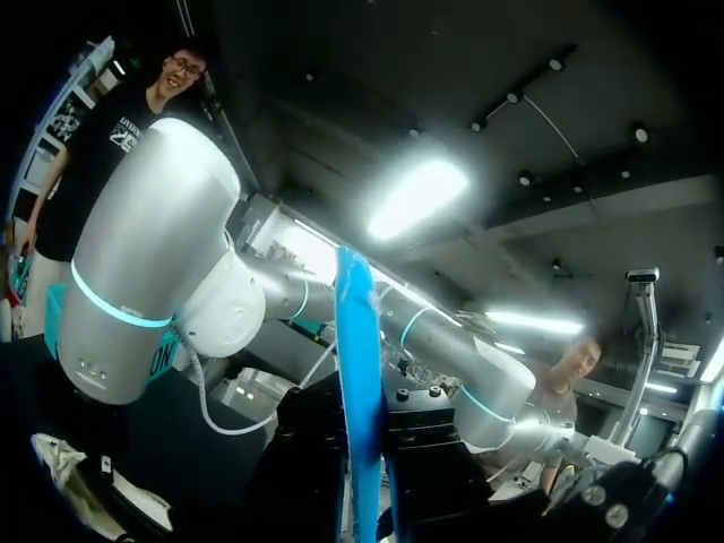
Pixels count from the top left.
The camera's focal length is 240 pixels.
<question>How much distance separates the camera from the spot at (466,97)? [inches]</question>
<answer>54.7 in</answer>
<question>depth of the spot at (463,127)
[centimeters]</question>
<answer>166.8 cm</answer>
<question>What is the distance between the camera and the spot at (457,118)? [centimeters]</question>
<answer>162.4 cm</answer>
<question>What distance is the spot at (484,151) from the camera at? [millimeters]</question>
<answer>1733 mm</answer>
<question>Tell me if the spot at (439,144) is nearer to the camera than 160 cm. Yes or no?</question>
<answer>no</answer>
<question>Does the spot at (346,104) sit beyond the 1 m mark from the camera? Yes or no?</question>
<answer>yes</answer>
